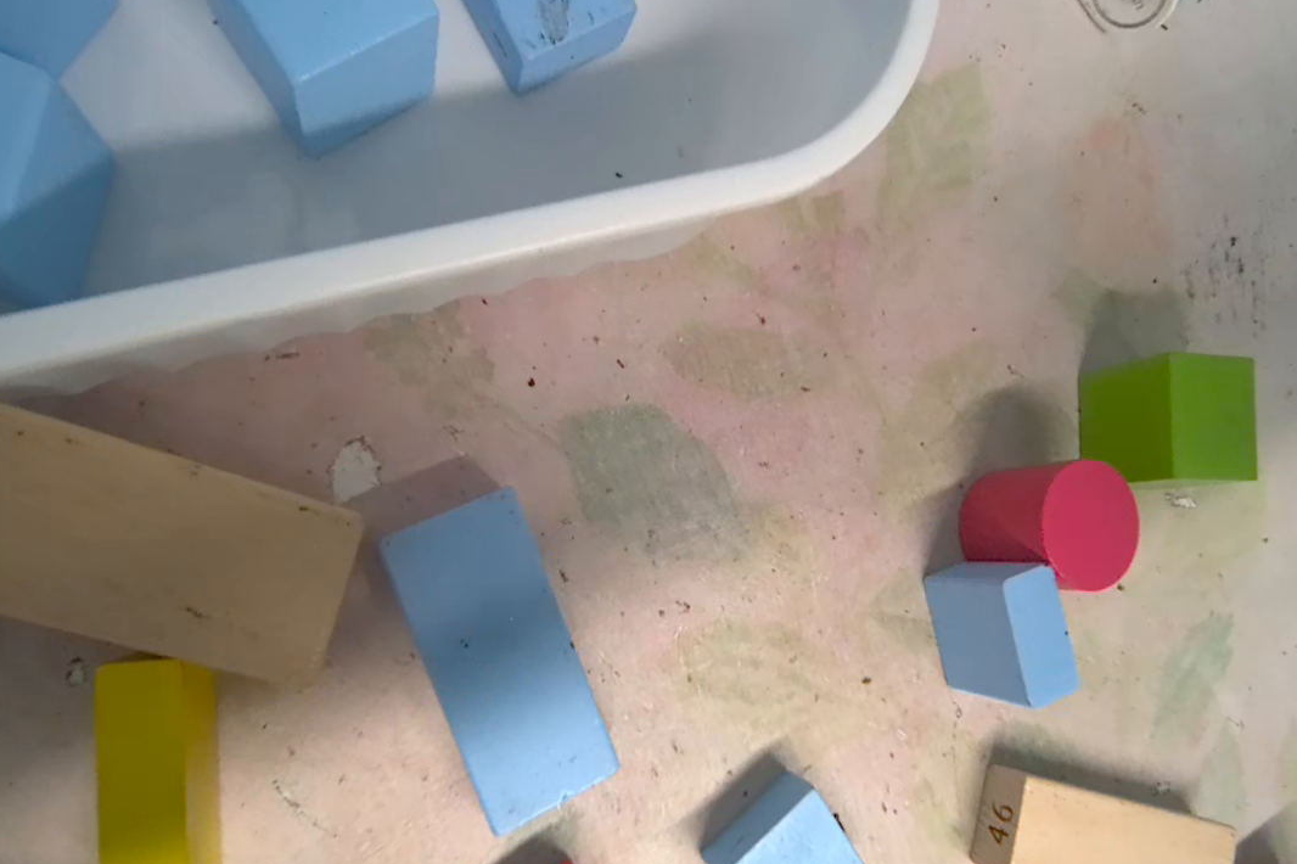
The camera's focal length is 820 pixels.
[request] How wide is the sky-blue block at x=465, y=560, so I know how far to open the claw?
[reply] 2.7cm
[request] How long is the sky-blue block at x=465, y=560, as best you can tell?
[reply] 5.9cm
